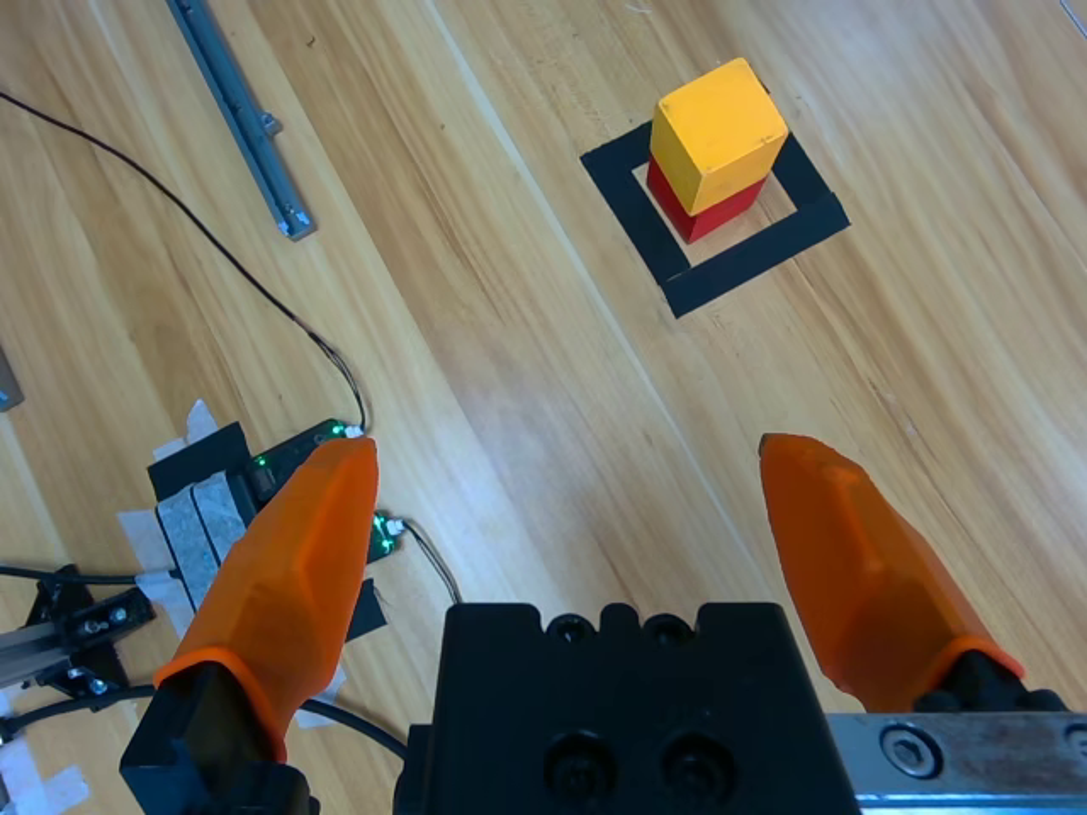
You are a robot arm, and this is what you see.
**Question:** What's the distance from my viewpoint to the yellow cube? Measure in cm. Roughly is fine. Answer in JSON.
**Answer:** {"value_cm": 27}

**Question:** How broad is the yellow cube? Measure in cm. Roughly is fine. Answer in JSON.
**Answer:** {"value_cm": 5}

